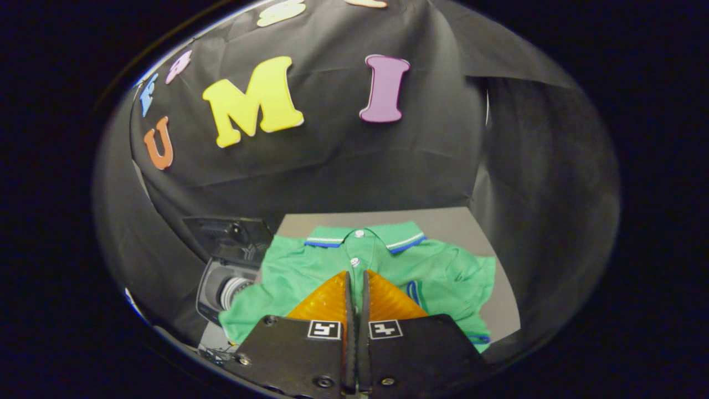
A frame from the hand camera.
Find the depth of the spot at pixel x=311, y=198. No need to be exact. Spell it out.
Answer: Six hundred ninety-four millimetres.
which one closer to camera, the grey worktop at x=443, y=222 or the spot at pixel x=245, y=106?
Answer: The grey worktop at x=443, y=222.
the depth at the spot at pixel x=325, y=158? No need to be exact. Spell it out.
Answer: Five hundred eighty-nine millimetres.
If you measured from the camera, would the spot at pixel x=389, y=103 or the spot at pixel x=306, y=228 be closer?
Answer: The spot at pixel x=306, y=228.
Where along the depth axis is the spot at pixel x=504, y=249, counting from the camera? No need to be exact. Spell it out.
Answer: Four hundred twenty-four millimetres.
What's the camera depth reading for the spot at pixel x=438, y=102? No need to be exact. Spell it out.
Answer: Four hundred thirty-five millimetres.
